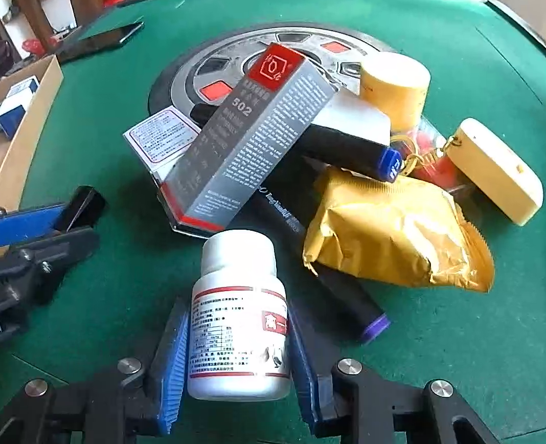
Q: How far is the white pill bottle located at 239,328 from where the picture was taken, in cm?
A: It's about 9.1 cm away.
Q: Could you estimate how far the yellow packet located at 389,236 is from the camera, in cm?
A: The depth is 10.1 cm.
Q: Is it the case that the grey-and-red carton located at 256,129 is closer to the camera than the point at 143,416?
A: Nope.
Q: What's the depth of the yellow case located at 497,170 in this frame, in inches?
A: I'd say 4.8 in.
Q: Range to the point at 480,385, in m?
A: About 0.098 m.
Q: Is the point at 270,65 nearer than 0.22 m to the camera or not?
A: Yep.
